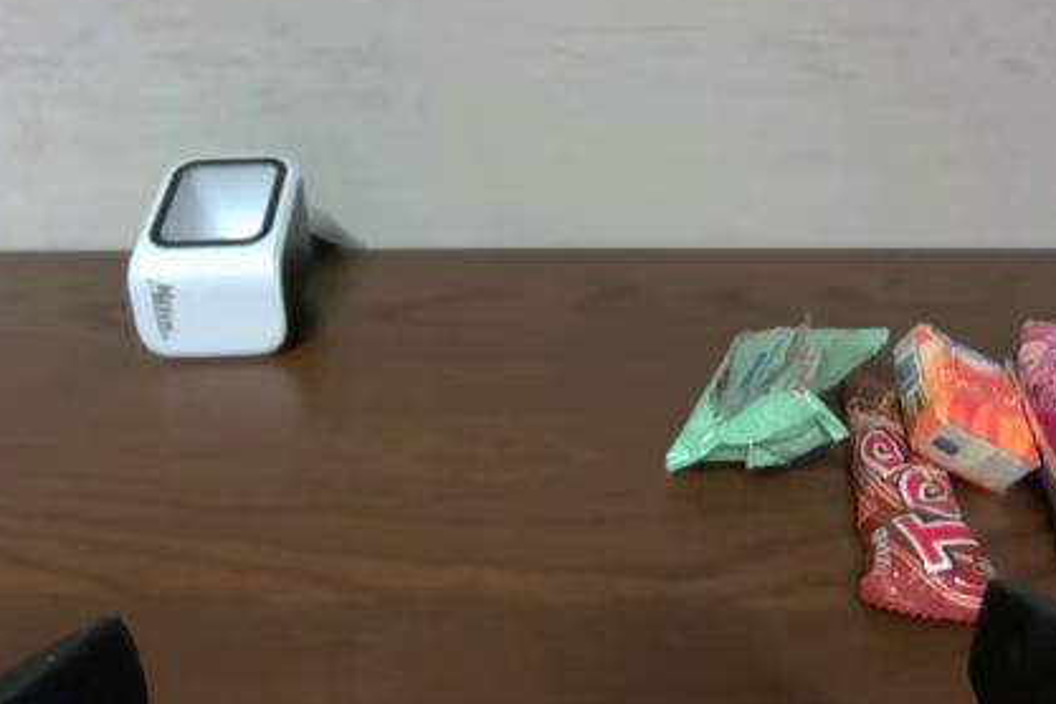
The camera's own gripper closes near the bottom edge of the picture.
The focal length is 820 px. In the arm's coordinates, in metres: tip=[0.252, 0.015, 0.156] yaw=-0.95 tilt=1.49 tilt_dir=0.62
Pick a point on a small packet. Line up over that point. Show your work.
Small packet: at (958, 391)
Where the gripper would land: below the picture
Gap right in the picture ≈ 0.187 m
Gap up in the picture ≈ 0.253 m
Picture right, in the arm's axes = (cos(yaw), sin(yaw)) = (cos(-0.95), sin(-0.95)) = (0.582, -0.813)
Picture up, in the arm's axes = (-sin(yaw), cos(yaw)) = (0.813, 0.582)
Move = gap right * picture right + gap up * picture up = 0.187 * (0.582, -0.813) + 0.253 * (0.813, 0.582) = (0.315, -0.005) m
Goal = tip + move = (0.252, 0.015) + (0.315, -0.005) = (0.567, 0.010) m
Distance to move = sqrt(0.315^2 + (-0.005)^2) = 0.315 m
Lined up before the move (within 0.02 m)? 0.315 >= 0.02, so no
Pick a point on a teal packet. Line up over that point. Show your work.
Teal packet: at (760, 419)
Where the gripper would land: below the picture
Gap right in the picture ≈ 0.098 m
Gap up in the picture ≈ 0.247 m
Picture right, in the arm's axes = (cos(yaw), sin(yaw)) = (cos(-0.95), sin(-0.95)) = (0.582, -0.813)
Picture up, in the arm's axes = (-sin(yaw), cos(yaw)) = (0.813, 0.582)
Move = gap right * picture right + gap up * picture up = 0.098 * (0.582, -0.813) + 0.247 * (0.813, 0.582) = (0.258, 0.064) m
Goal = tip + move = (0.252, 0.015) + (0.258, 0.064) = (0.510, 0.079) m
Distance to move = sqrt(0.258^2 + 0.064^2) = 0.266 m
Lined up before the move (within 0.02 m)? 0.266 >= 0.02, so no
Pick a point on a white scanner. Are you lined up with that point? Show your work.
White scanner: at (221, 251)
Where the gripper would land: below the picture
Gap right in the picture ≈ -0.180 m
Gap up in the picture ≈ 0.369 m
Picture right, in the arm's axes = (cos(yaw), sin(yaw)) = (cos(-0.95), sin(-0.95)) = (0.582, -0.813)
Picture up, in the arm's axes = (-sin(yaw), cos(yaw)) = (0.813, 0.582)
Move = gap right * picture right + gap up * picture up = -0.180 * (0.582, -0.813) + 0.369 * (0.813, 0.582) = (0.195, 0.361) m
Goal = tip + move = (0.252, 0.015) + (0.195, 0.361) = (0.447, 0.376) m
Distance to move = sqrt(0.195^2 + 0.361^2) = 0.410 m
Lined up (within 0.02 m)? 0.410 >= 0.02, so no
